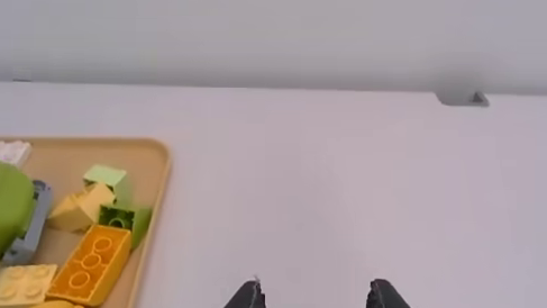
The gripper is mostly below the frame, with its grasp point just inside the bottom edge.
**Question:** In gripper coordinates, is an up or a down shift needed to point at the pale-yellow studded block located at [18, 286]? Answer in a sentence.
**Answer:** In the gripper's own frame, pointing straight at the pale-yellow studded block located at [18, 286] requires the gripper to move down.

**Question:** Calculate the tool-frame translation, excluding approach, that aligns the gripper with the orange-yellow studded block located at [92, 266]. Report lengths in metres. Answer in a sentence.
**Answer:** The sideways and vertical offset from the gripper's axis to the orange-yellow studded block located at [92, 266] is 0.164 metres to the left and 0.153 metres down.

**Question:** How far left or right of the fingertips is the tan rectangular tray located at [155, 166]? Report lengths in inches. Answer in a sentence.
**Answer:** Measured sideways from the fingers, the position of the tan rectangular tray located at [155, 166] is 6.1 inches to the left.

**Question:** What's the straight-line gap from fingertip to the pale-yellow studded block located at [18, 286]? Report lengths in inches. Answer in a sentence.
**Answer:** The distance from the fingertips to the pale-yellow studded block located at [18, 286] is 11.8 inches.

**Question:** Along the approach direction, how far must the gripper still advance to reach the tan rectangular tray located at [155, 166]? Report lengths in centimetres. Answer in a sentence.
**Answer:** Looking down the gripper's axis, the fingertips are behind the tan rectangular tray located at [155, 166] by 31.2 centimetres.

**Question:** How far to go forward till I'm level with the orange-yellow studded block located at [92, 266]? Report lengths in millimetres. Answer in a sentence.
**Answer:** The approach depth from the fingertips to the orange-yellow studded block located at [92, 266] is about 183 millimetres.

